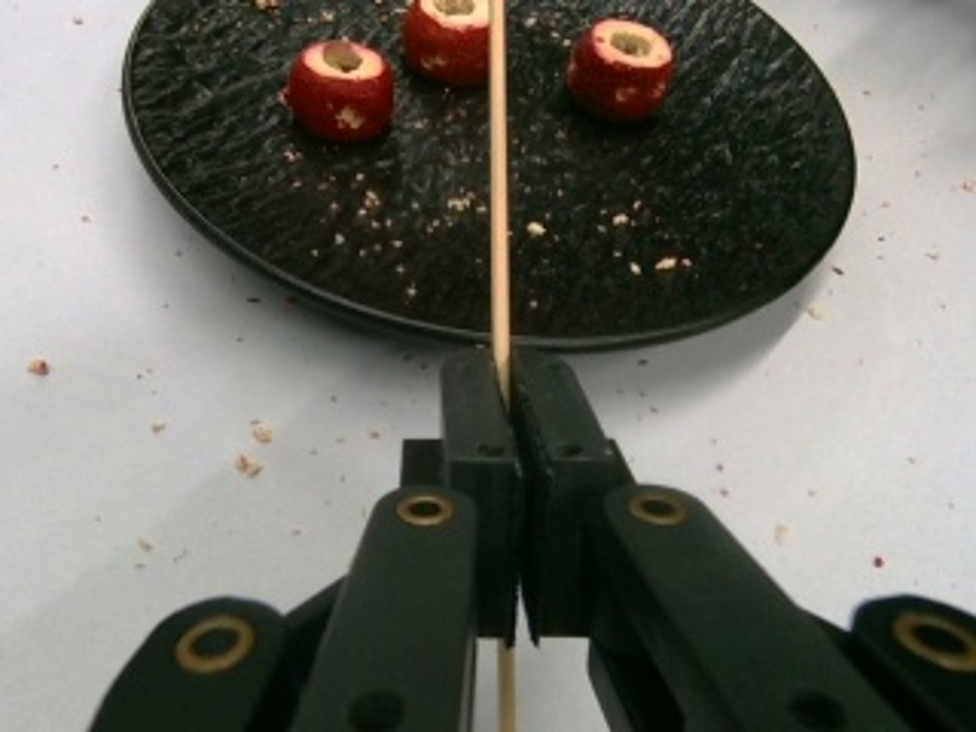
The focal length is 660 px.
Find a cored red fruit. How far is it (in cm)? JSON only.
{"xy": [337, 96], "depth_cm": 17.5}
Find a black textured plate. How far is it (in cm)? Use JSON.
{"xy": [678, 211], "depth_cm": 18.0}
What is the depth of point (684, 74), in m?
0.218
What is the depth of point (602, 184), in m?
0.188
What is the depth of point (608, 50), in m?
0.193
